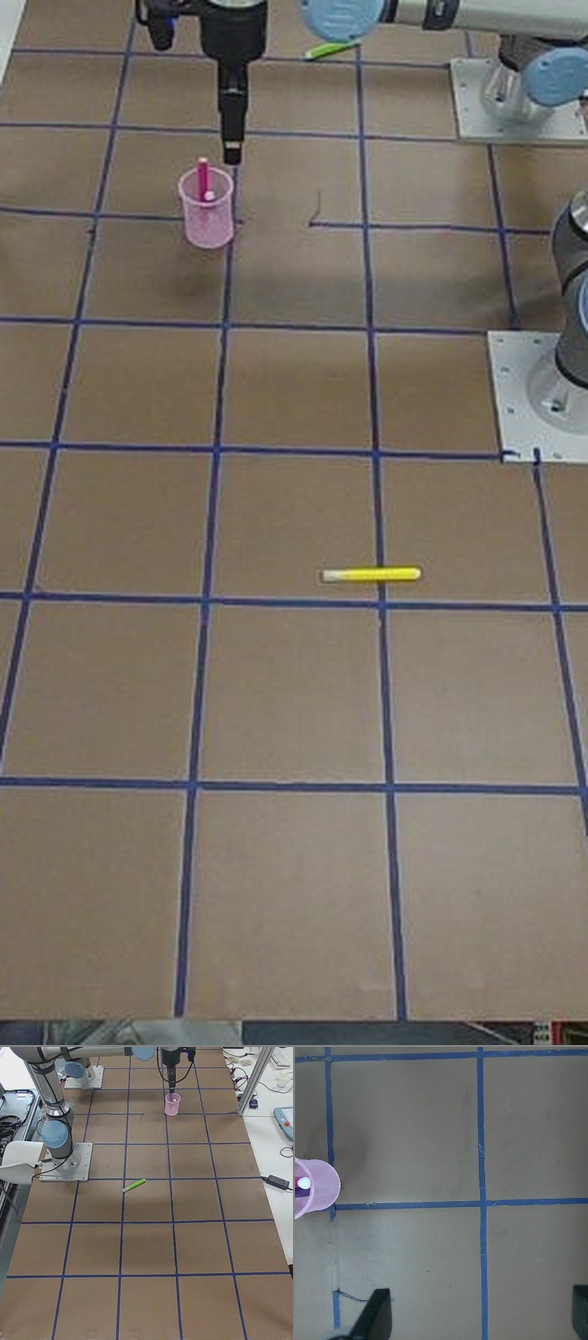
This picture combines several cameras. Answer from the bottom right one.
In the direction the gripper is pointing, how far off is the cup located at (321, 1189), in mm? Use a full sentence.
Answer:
The remaining forward travel before the fingers are even with the cup located at (321, 1189) is 255 millimeters.
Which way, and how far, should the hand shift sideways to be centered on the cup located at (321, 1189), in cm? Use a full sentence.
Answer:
Laterally, the cup located at (321, 1189) lies away from the gripper tips by 20.0 centimeters to the left.
